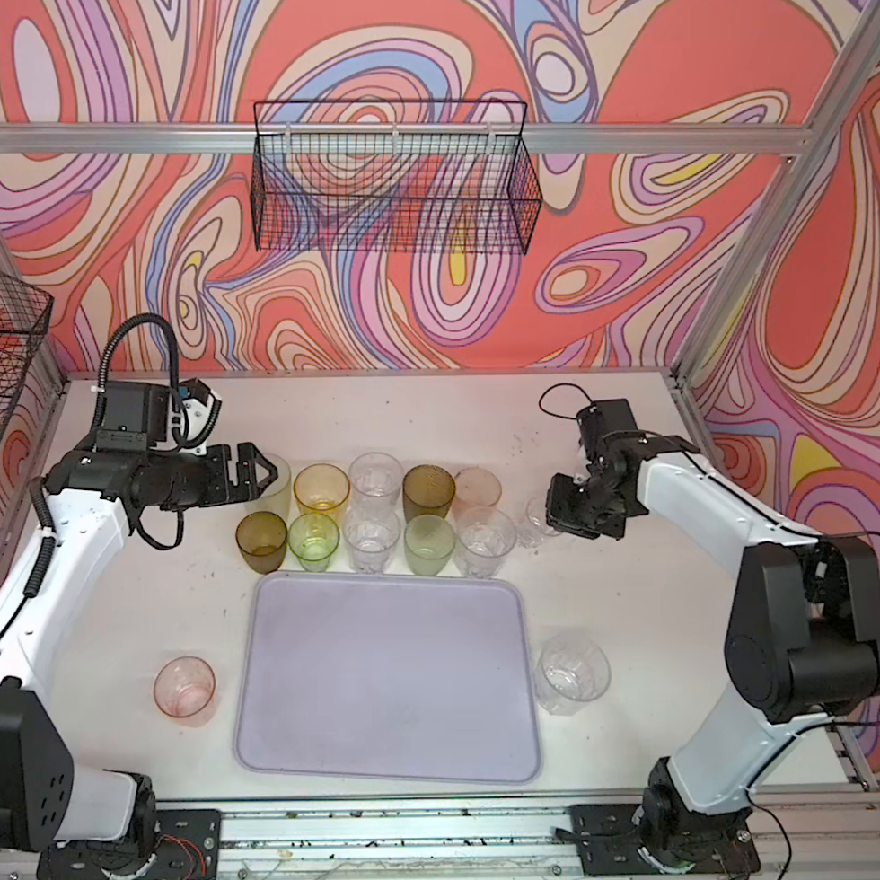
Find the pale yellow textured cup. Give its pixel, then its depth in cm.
(279, 498), 94.3 cm
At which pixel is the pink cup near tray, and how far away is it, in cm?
(185, 687), 86.3 cm
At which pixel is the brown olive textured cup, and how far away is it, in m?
(427, 488), 0.997 m
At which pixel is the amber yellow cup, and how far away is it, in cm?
(318, 488), 98.8 cm
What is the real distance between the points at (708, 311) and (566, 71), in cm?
52.4
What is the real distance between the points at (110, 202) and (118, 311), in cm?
20.6
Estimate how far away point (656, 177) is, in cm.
98.4
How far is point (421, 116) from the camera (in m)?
0.921
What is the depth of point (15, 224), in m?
1.017
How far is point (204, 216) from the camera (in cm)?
102.8
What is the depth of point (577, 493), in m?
0.835
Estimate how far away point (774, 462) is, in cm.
102.4
